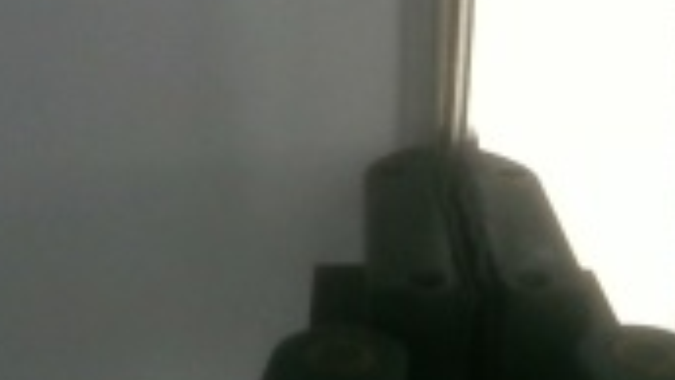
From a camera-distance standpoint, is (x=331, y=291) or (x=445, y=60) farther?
(x=445, y=60)

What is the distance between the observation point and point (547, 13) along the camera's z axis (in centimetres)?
10.0

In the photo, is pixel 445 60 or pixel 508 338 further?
pixel 445 60

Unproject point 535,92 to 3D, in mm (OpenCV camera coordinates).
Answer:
(22, -11, 93)

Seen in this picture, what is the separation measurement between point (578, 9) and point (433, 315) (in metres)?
0.053

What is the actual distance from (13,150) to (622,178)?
76 mm

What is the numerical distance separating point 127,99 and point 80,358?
0.037 meters

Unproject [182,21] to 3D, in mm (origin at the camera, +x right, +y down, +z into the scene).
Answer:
(-20, -22, 109)

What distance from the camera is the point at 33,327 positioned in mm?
119

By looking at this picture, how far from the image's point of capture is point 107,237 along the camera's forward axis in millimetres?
116

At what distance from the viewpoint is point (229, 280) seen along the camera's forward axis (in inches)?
4.67

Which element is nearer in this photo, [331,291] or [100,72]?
[331,291]

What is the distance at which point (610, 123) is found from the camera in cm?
10.7

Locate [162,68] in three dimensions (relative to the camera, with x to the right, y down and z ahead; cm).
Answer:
(-2.2, -1.6, 11.0)

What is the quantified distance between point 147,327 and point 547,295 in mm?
64

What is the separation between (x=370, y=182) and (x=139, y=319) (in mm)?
39

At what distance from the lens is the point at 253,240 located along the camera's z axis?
0.385ft

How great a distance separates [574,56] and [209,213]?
0.053 metres

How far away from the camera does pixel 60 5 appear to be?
0.108 meters

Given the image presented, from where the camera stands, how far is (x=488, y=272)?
0.258 ft

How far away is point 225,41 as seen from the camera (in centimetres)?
11.0
